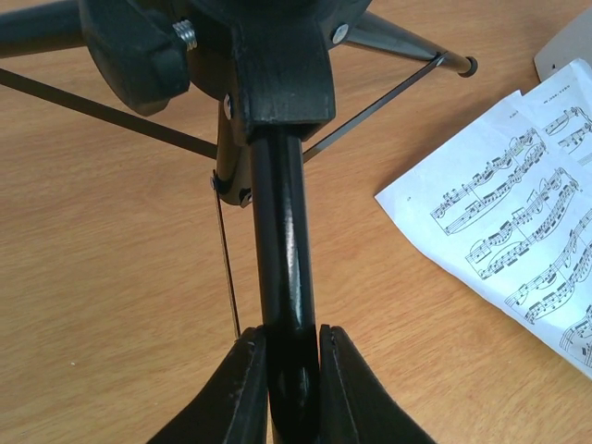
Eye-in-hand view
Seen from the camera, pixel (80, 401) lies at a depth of 23 centimetres.
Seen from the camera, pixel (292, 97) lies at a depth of 8 centimetres.
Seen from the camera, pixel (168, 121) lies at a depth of 32 centimetres.
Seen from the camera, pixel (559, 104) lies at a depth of 36 centimetres.
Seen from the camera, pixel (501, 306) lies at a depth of 28 centimetres.
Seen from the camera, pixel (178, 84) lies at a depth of 9 centimetres.
